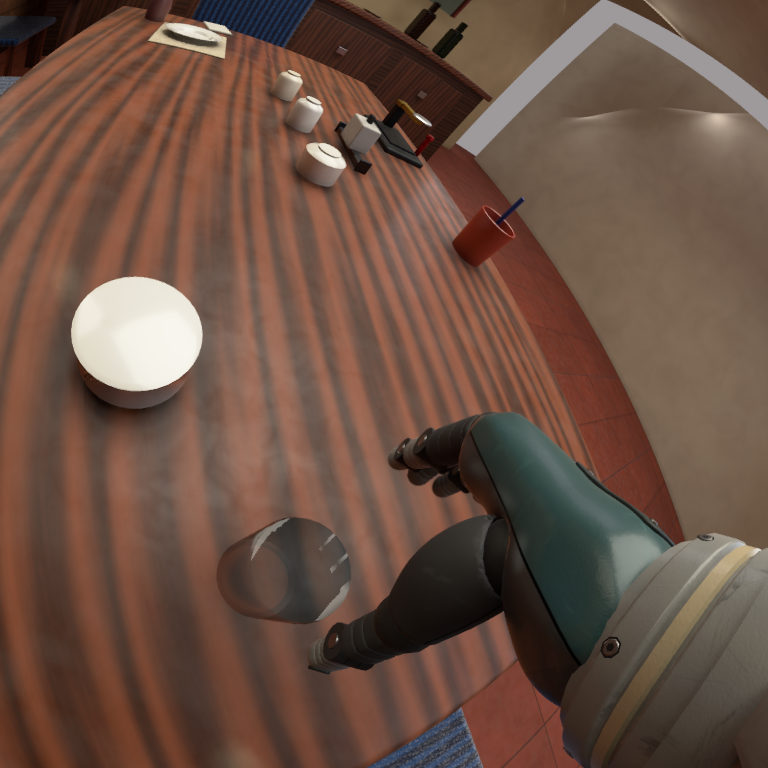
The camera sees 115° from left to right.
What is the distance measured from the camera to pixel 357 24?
6.645ft

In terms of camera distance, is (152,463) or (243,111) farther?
(243,111)

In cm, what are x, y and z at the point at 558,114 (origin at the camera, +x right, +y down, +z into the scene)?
(260.4, -402.1, 429.5)

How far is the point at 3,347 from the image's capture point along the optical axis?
0.19 m

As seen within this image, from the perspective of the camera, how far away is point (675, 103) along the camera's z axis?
2.92 m

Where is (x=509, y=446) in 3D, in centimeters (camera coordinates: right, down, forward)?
(3.8, 1.9, 11.0)

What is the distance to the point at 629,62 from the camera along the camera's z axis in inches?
127.43

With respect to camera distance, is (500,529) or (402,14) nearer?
(500,529)

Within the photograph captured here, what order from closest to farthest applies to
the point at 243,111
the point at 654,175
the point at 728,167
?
the point at 243,111, the point at 728,167, the point at 654,175

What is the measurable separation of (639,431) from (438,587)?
4.48 m

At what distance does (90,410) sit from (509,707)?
1.66 meters

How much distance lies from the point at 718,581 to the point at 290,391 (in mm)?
336

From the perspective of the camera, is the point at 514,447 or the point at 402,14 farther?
the point at 402,14

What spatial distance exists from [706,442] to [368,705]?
14.977ft

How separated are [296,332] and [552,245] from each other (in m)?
5.20

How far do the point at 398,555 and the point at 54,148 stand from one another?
0.62 meters

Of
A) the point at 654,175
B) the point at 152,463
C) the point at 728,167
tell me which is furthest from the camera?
the point at 654,175

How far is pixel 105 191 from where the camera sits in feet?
1.02

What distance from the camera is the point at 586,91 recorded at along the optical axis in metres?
3.87

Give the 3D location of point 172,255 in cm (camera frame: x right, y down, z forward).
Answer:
(-21.6, -13.1, 33.4)

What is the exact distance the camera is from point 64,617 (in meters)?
0.15

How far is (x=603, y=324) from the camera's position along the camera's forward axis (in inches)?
162.24

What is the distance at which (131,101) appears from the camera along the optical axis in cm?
40.6
